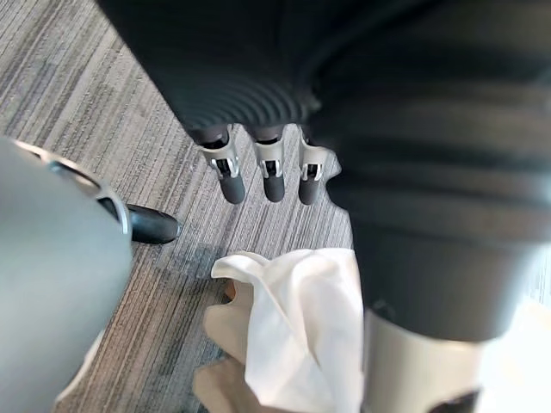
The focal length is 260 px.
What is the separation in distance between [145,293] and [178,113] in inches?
17.82

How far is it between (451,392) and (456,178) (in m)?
0.052

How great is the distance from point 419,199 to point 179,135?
51.4 cm

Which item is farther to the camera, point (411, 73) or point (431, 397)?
point (431, 397)

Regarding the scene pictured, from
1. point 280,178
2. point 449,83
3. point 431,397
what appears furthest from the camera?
point 280,178

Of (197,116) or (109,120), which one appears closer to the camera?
(197,116)

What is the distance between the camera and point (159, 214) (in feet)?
1.517

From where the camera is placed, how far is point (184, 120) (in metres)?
0.090

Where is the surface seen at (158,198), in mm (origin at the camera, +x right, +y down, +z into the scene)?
(-226, -30, 475)

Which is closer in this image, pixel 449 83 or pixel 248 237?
pixel 449 83

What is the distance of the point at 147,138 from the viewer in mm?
471

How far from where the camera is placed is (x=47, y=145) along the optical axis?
0.416 meters

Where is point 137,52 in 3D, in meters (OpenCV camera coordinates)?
(-0.036, -0.040, 0.064)

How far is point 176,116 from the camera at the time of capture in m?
0.090

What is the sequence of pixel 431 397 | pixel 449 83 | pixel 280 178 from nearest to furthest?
pixel 449 83, pixel 431 397, pixel 280 178

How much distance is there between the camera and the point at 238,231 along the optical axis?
52.1 centimetres

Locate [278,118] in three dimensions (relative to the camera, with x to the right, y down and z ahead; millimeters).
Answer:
(-1, -29, 78)

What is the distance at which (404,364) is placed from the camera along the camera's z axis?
2.50 inches

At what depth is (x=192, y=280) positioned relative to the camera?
0.484 metres

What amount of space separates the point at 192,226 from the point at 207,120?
0.435 meters

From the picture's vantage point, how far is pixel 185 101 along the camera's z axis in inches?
3.04

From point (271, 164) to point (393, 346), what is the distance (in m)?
0.125

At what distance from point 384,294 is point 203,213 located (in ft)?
1.553
